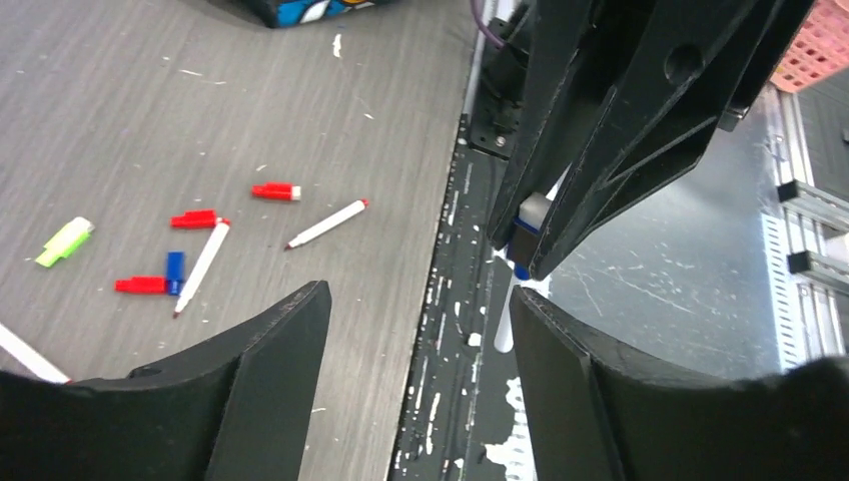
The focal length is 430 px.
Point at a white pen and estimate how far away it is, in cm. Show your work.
Position in the image: (222, 225)
Edge pixels: (176, 316), (226, 219)
Size in the image = √((226 - 176)² + (316 - 219)²) = 109 px
True size ≈ 8.5 cm
Distance from the camera = focal length · true size / size in the image = 430 · 8.5 / 109 = 33.5 cm
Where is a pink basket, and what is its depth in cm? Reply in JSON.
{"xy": [815, 59], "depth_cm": 66.6}
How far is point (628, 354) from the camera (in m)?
0.09
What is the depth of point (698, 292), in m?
0.52
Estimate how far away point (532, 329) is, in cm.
11.8
